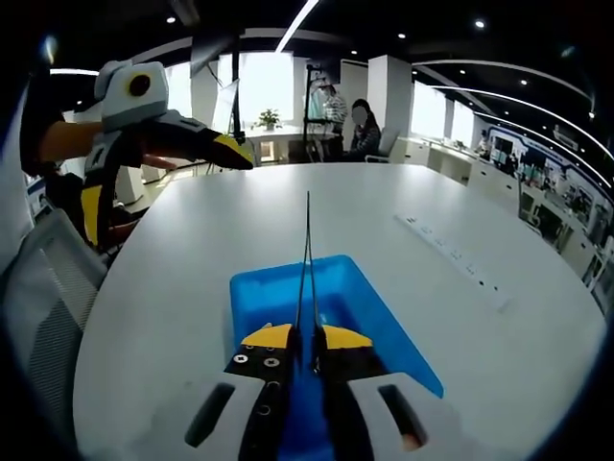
camera distance: point <247, 403> less than point <395, 354>?
Answer: Yes.
What is the distance between the blue container @ <260, 293> and the white power strip @ <451, 254>, measured point to point, in m? Roughly is fine.
Answer: Approximately 0.3 meters.
Is the white power strip @ <451, 254> nearer than 0.19 meters to the camera or not?
Answer: No.
which is deeper point <458, 179> or the blue container @ <260, 293>
Answer: Point <458, 179>.
Which is the far one, point <353, 144> or point <353, 75>?
Answer: Point <353, 75>.
